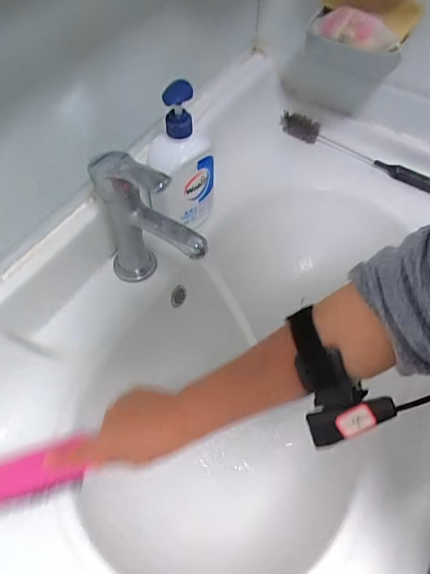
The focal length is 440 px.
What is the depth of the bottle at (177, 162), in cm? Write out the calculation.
Edges: (181, 79), (181, 224)
Physical size ≈ 18.1 cm
Apparent size = 224 - 79 = 145 px
Distance = focal length × physical size / apparent size = 440 × 18.1 / 145 = 54.9 cm
